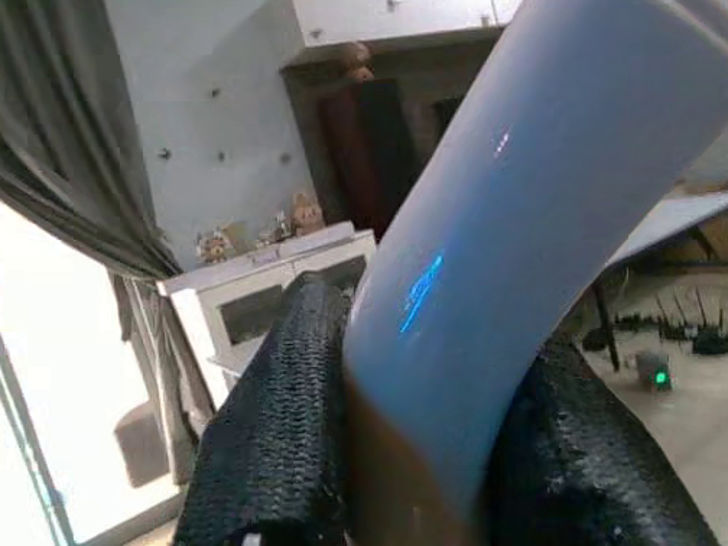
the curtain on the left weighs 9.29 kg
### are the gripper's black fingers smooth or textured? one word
textured

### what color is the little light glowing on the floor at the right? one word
green

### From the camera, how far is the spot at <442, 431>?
7 cm.

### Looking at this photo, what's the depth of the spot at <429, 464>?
7 cm.

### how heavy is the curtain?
the curtain weighs 9.29 kg.

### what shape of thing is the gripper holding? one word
cylinder

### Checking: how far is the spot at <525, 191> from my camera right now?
6 cm.

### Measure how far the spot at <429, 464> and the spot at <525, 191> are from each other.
3 cm.

